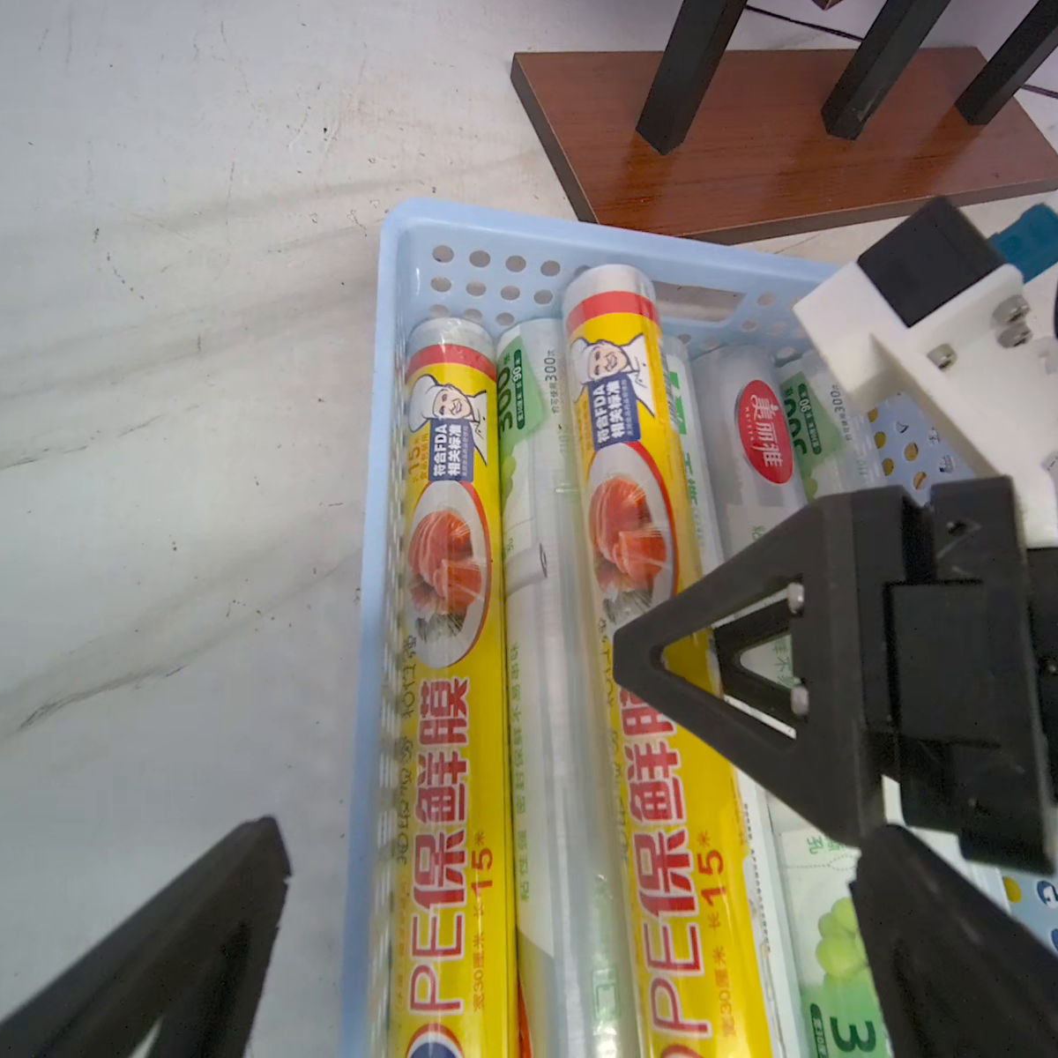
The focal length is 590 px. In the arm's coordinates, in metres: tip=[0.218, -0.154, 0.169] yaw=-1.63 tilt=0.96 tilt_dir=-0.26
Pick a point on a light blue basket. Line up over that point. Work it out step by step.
Light blue basket: at (388, 367)
Where the gripper would land: (487, 847)
Gap right in the image ≈ -0.048 m
Gap up in the image ≈ 0.134 m
Image right, in the arm's axes = (cos(yaw), sin(yaw)) = (cos(-1.63), sin(-1.63)) = (-0.059, -0.998)
Image up, in the arm's axes = (-sin(yaw), cos(yaw)) = (0.998, -0.059)
Move = gap right × image right + gap up × image up = -0.048 × (-0.059, -0.998) + 0.134 × (0.998, -0.059) = (0.137, 0.040) m
Target = tip + move = (0.218, -0.154) + (0.137, 0.040) = (0.355, -0.114) m
Length of the move = √(0.137² + 0.040²) = 0.143 m
Lined up before the move (within 0.02 m)? 0.143 ≥ 0.02, so no
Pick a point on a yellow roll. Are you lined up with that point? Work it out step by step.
Yellow roll: at (626, 512)
Where the gripper would land: (487, 847)
Gap right in the image ≈ 0.037 m
Gap up in the image ≈ 0.098 m
Image right, in the arm's axes = (cos(yaw), sin(yaw)) = (cos(-1.63), sin(-1.63)) = (-0.059, -0.998)
Image up, in the arm's axes = (-sin(yaw), cos(yaw)) = (0.998, -0.059)
Move = gap right × image right + gap up × image up = 0.037 × (-0.059, -0.998) + 0.098 × (0.998, -0.059) = (0.096, -0.043) m
Target = tip + move = (0.218, -0.154) + (0.096, -0.043) = (0.314, -0.197) m
Length of the move = √(0.096² + (-0.043)²) = 0.105 m
Lined up (within 0.02 m)? 0.105 ≥ 0.02, so no
